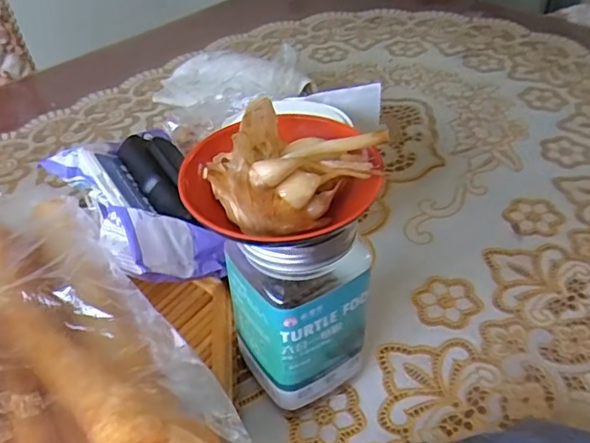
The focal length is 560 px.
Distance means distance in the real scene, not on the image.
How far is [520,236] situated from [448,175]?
89 millimetres

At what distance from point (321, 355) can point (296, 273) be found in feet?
0.21

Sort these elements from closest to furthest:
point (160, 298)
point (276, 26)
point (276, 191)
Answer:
point (276, 191) → point (160, 298) → point (276, 26)

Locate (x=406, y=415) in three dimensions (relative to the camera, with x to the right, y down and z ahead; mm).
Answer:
(69, 121, 355)

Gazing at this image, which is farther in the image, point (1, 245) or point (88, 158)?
point (88, 158)

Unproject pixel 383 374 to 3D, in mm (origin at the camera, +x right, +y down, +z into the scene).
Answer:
(59, 102, 378)

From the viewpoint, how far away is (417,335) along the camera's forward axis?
0.40m

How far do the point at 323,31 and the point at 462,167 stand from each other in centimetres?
32.9

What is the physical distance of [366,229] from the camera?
47.8 cm

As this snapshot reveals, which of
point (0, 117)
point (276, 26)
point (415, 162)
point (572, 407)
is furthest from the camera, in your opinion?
point (0, 117)

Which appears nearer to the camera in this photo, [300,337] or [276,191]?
[276,191]

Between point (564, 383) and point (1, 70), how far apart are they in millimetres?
838

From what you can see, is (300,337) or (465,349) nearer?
(300,337)

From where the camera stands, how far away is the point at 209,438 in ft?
0.94

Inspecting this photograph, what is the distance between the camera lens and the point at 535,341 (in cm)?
39.6

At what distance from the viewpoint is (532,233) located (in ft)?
1.55

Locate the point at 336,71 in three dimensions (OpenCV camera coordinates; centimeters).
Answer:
(5.0, -18.0, 68.0)

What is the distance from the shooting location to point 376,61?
687 mm

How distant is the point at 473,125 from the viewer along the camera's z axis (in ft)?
1.93

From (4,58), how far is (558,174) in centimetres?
77.1

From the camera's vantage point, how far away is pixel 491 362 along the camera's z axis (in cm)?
38.6

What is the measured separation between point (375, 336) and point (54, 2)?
1502 millimetres

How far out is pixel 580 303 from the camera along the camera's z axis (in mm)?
421
